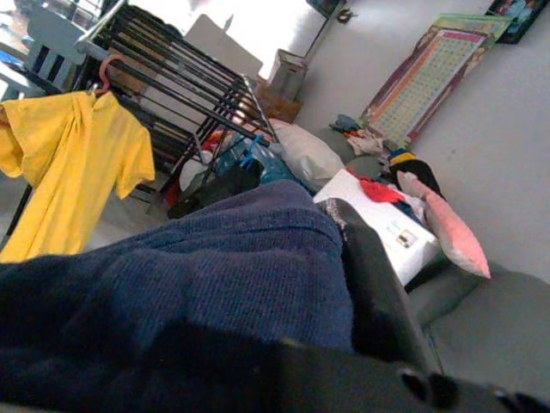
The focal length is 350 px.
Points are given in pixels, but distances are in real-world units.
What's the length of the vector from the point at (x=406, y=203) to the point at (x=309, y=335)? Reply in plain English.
About 38.1 inches, straight-line.
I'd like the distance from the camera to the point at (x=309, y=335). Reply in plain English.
Estimated at 2.6 inches.
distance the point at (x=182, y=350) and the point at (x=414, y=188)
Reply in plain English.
Close to 43.7 inches.
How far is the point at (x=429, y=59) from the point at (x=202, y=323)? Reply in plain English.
I'd say 76.7 inches.
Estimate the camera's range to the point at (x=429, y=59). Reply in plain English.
About 66.8 inches from the camera.
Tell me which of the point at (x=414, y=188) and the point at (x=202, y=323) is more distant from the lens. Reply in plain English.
Looks like the point at (x=414, y=188).
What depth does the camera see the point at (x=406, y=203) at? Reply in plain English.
It's about 37.9 inches away.
